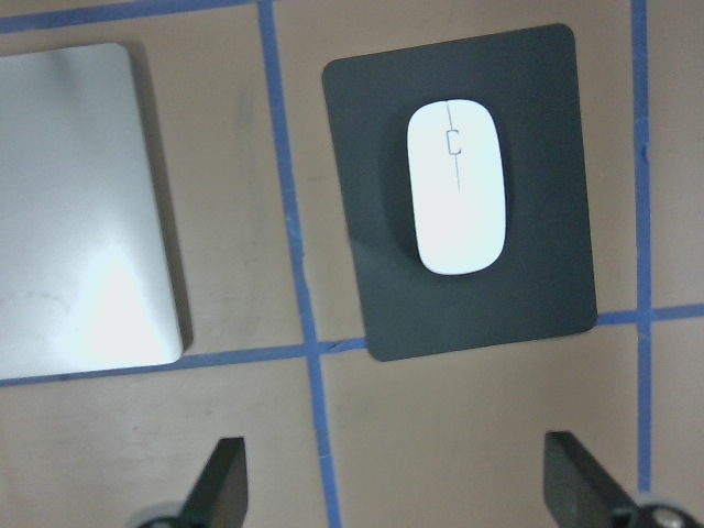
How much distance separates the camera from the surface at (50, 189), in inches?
13.5
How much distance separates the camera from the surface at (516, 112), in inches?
13.3
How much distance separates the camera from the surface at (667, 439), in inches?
15.1
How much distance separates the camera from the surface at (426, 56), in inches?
13.1
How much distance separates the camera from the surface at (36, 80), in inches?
13.0
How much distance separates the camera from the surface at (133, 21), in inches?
12.9
